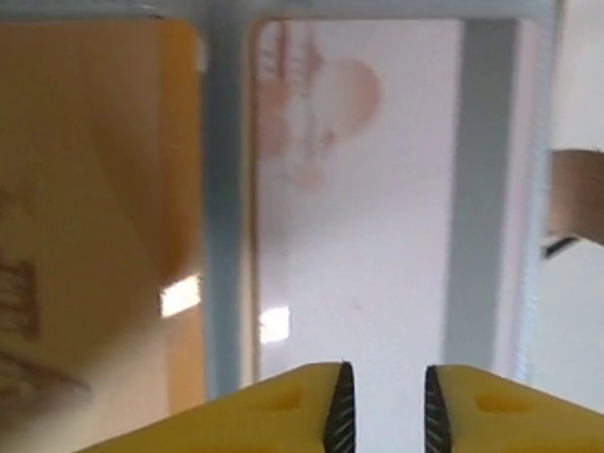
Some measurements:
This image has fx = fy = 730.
> Suppose the robot spins its wrist half a turn around the camera's viewing axis. Would the orange credit card at <0, 220> then appear left or right of the pale credit card at <349, 186>?
right
> Poking the pale credit card at <349, 186> so it drifts away from the orange credit card at <0, 220>: right or left side, as the camera sees it?
left
